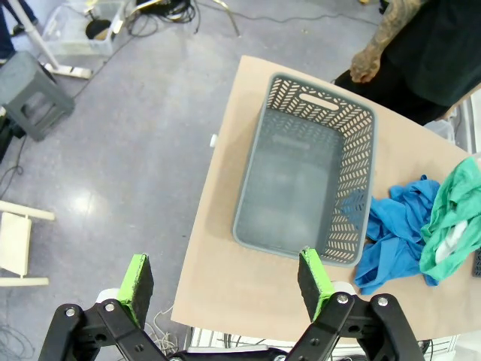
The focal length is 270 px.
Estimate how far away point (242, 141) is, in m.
0.55
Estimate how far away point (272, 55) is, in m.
1.60
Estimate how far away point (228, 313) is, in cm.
49.0
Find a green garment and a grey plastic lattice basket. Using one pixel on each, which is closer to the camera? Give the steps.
Green garment: pixel (458, 197), depth ≈ 47.5 cm
Grey plastic lattice basket: pixel (304, 197), depth ≈ 54.6 cm
Compare the depths: 47.5 < 54.6
Closer to the camera: green garment
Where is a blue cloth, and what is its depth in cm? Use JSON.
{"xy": [398, 217], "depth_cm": 53.0}
